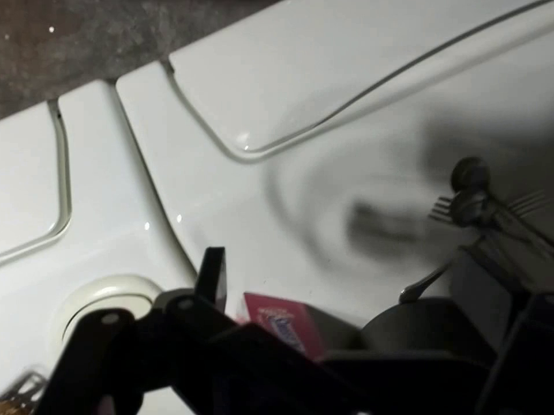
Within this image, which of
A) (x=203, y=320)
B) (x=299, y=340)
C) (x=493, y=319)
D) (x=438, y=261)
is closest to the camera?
(x=203, y=320)

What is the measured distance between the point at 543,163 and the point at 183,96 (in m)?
0.369

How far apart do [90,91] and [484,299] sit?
1.251 ft

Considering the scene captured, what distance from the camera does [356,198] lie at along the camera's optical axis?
0.435 meters

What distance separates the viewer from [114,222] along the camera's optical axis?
0.397m

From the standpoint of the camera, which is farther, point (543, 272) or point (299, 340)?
point (543, 272)

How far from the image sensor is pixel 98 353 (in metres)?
0.093

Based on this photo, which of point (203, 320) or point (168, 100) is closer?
point (203, 320)

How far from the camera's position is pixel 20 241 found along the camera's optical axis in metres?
0.390

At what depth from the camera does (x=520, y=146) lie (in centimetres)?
43.8

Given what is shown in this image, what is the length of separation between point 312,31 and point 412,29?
0.092 metres

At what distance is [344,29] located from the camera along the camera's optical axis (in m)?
0.397

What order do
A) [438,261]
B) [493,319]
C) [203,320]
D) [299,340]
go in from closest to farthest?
[203,320]
[493,319]
[299,340]
[438,261]

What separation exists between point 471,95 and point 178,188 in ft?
0.980

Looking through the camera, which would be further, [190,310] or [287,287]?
[287,287]

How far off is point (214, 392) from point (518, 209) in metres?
0.449

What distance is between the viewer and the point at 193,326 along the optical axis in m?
0.105

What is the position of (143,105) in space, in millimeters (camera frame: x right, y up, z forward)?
(-126, 97, 396)

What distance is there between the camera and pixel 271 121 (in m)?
0.402

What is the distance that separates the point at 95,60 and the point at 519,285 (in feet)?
3.964

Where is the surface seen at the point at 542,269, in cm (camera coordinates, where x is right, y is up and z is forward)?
(29.0, -6.8, 47.5)

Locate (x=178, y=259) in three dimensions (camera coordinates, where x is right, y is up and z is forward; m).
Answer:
(-0.098, -0.052, 0.417)

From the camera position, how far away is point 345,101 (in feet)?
1.327
